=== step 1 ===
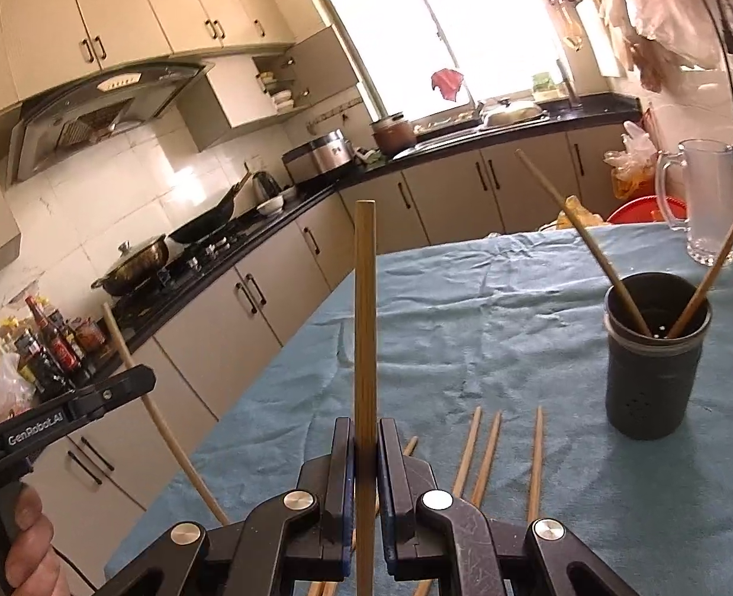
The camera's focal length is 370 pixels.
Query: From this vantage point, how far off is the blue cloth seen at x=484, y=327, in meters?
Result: 0.40
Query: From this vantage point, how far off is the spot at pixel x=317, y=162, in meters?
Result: 1.66
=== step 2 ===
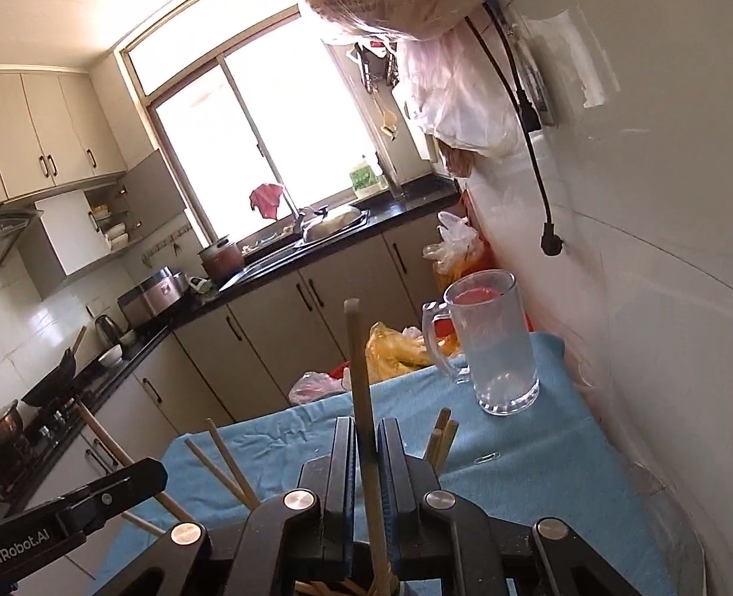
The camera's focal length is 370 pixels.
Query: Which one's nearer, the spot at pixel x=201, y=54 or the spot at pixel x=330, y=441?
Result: spot at pixel x=330, y=441
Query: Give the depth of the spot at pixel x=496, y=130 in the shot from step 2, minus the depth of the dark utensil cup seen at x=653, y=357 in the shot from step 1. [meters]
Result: 0.31
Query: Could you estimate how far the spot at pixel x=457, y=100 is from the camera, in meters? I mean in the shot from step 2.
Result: 0.50
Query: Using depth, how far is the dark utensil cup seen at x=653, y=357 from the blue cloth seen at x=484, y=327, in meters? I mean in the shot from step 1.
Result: 0.24
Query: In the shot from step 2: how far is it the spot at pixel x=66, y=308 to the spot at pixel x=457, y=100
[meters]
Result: 2.03
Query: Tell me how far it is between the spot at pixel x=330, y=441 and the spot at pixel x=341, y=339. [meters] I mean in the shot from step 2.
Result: 1.08
